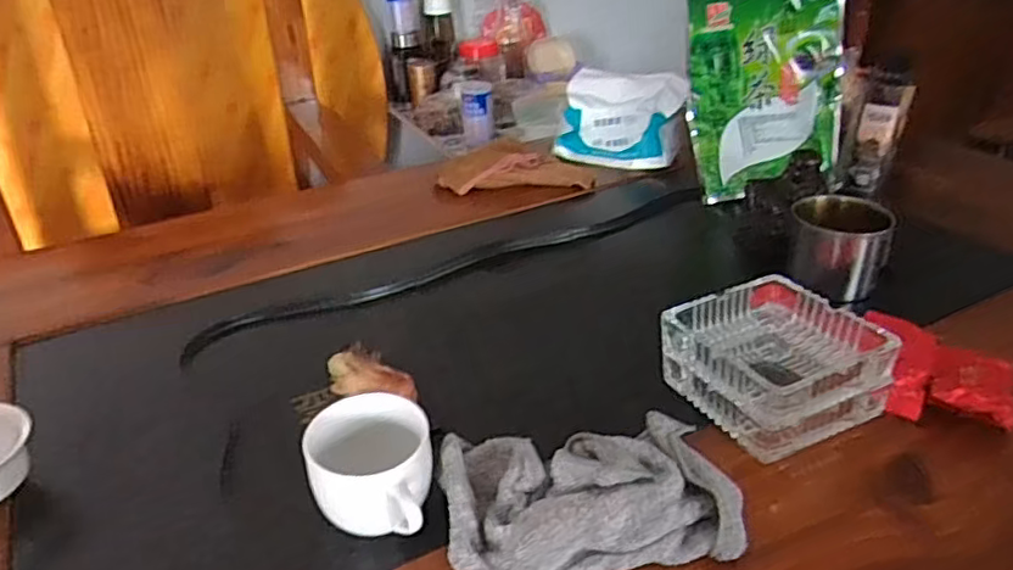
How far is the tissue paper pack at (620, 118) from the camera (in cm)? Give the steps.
Edge pixels: (562, 113), (682, 114)
Actual span ≈ 16.0 cm
Span in pixels = √((682 - 562)² + (114 - 113)²) = 120 px
Focal length ≈ 740 px
Distance from the camera = focal length · actual span / span in pixels = 740 · 16.0 / 120 = 98.7 cm
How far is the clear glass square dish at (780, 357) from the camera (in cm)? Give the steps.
Edge pixels: (661, 353), (899, 353)
Actual span ≈ 17.7 cm
Span in pixels = 899 - 661 = 238 px
Distance from the camera = focal length · actual span / span in pixels = 740 · 17.7 / 238 = 55.0 cm
